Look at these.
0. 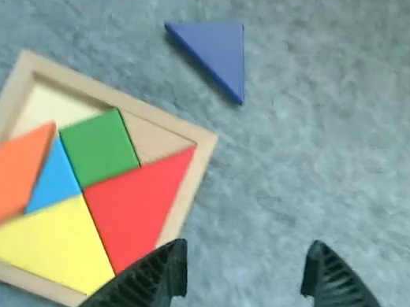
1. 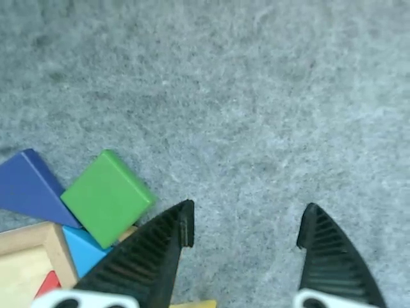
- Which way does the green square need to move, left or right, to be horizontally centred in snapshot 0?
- right
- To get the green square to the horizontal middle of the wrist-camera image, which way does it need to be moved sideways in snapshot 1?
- right
